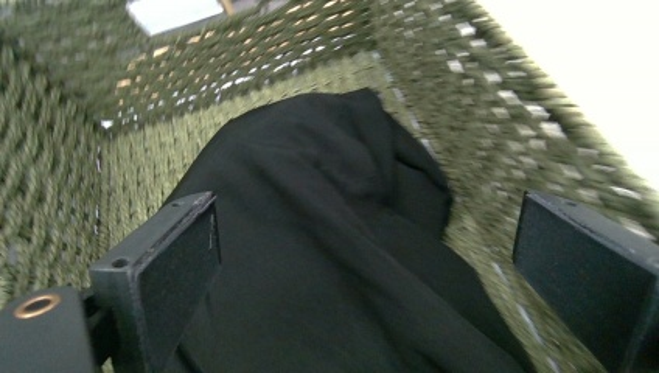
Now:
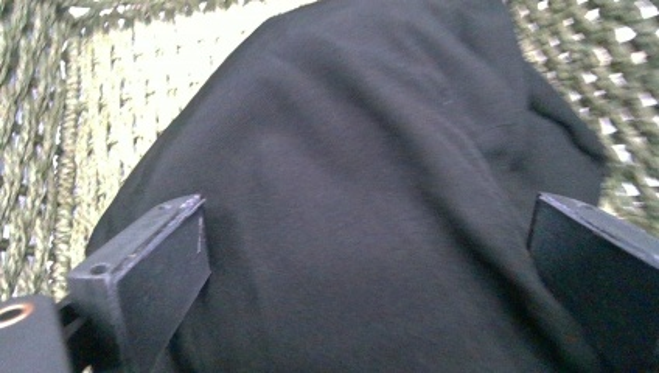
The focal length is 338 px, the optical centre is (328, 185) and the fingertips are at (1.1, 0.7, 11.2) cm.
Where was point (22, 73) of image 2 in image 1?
[75, 175]
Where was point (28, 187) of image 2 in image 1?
[80, 249]
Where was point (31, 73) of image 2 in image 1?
[80, 173]
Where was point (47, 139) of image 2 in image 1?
[90, 215]
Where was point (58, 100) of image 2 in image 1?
[96, 187]
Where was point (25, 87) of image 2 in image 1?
[77, 182]
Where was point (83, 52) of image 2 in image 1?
[111, 151]
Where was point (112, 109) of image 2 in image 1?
[132, 189]
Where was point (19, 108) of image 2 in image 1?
[73, 197]
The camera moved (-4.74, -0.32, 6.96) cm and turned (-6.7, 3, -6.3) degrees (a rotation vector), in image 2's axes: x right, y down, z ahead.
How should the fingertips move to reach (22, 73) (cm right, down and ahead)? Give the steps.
In image 1: (75, 175)
Lens distortion: small
Corrected for the turn = (75, 175) rotated by (6.7, -3, 6.3) degrees = (47, 103)
Parallax in y = 103 - 73 = 30 px
Pixels from centre = 103 - 185 = -82 px
Depth = (focal length * move down - pixels from centre * move ahead) / parallax = (338 * (-0.32) - (-82) * 6.96) / 30 = (-108.16 - (-570.72)) / 30 = 462.56 / 30 = 15.4 cm
Right of the camera ≈ -14.1 cm
Down from the camera ≈ -5.2 cm
Offset = (right, down, depth) - fingertips = (-14.1, -5.2, 15.4) - (1.1, 0.7, 11.2) = (-15.2, -5.9, 4.2) cm
Between the fingers? no
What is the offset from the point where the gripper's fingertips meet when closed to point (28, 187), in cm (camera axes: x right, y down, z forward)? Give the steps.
In image 1: (80, 249)
Lens distortion: small, but the parallax is too slight for a reliable depth
Estimated depth ≈ 14.8 cm
Right of the camera ≈ -13.3 cm
Down from the camera ≈ 0.1 cm
Offset = (right, down, depth) - fingertips = (-13.3, 0.1, 14.8) - (1.1, 0.7, 11.2) = (-14.4, -0.6, 3.6) cm
Between the fingers? no
